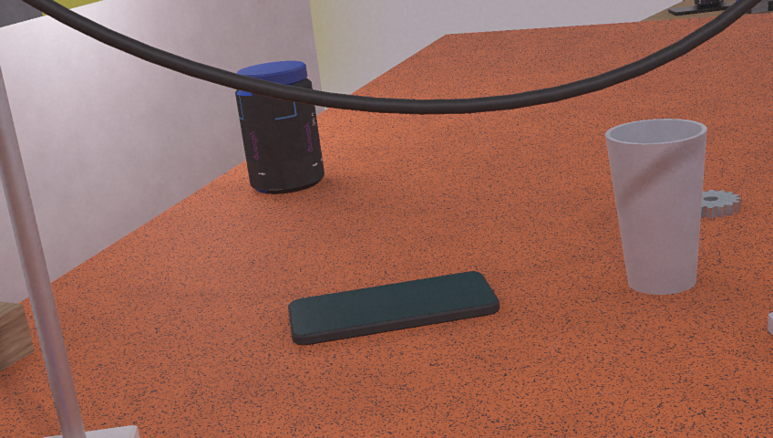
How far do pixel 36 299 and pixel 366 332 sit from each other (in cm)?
24.8

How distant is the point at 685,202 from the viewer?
28.47 inches

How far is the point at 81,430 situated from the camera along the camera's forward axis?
0.591 metres

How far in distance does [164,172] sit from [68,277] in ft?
2.185

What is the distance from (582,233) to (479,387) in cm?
27.3

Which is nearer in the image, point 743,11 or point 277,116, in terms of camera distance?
point 743,11

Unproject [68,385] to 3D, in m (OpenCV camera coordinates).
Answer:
(-0.171, 0.090, 0.581)

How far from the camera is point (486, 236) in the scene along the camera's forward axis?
2.969 ft

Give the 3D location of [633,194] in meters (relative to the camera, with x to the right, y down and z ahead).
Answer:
(0.167, -0.016, 0.728)

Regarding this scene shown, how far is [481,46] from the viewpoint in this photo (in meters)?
1.812

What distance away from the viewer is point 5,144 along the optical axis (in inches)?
21.18

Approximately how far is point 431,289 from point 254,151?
368 millimetres

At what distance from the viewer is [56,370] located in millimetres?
576

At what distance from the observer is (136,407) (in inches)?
26.75

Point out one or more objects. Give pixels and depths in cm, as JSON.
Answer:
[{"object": "jar", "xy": [280, 132], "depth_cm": 107.7}, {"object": "gear", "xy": [719, 203], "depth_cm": 88.6}]

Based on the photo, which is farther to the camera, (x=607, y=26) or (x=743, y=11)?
(x=607, y=26)

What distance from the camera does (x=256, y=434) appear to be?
0.627 m

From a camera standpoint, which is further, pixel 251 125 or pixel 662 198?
pixel 251 125
